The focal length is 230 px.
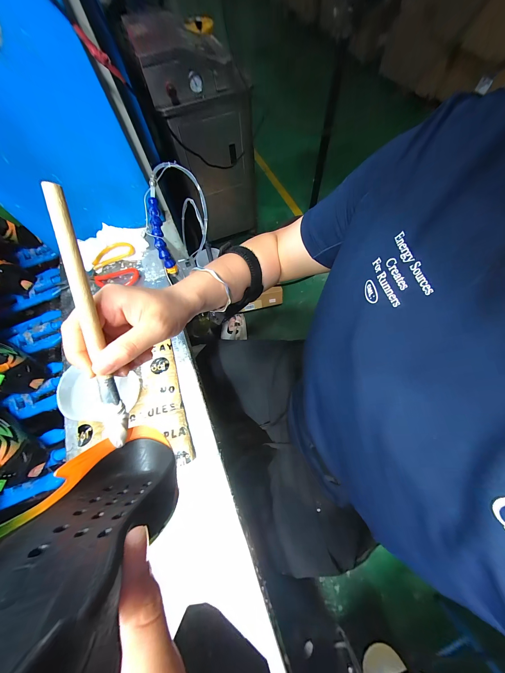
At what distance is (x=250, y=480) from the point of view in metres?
0.507

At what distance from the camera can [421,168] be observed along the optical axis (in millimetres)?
156

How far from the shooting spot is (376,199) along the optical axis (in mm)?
179

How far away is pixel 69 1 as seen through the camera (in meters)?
0.321

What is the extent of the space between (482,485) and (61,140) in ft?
2.326

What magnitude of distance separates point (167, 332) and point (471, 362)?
0.202 m

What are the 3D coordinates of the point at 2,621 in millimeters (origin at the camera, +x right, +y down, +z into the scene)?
(-86, 97, 78)

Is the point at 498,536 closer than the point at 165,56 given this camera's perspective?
Yes

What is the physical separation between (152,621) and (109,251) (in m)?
0.635

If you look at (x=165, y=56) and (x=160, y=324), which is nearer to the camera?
(x=160, y=324)

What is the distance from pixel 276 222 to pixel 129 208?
1.615 meters

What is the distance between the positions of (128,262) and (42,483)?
1.538ft

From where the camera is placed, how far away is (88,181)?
491 mm

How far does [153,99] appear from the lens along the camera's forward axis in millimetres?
922

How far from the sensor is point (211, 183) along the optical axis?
4.425 ft

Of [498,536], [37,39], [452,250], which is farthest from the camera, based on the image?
[37,39]

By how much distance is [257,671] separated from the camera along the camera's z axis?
0.142 m

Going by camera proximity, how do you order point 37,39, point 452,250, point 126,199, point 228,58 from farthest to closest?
1. point 228,58
2. point 126,199
3. point 37,39
4. point 452,250

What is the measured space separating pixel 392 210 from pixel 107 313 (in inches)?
8.88

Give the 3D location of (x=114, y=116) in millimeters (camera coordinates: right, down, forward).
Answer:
(-250, -399, 413)

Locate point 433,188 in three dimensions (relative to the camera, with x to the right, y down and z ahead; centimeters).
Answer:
(11.8, -9.6, 14.8)

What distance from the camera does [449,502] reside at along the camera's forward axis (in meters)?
0.122

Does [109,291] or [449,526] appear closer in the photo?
[449,526]
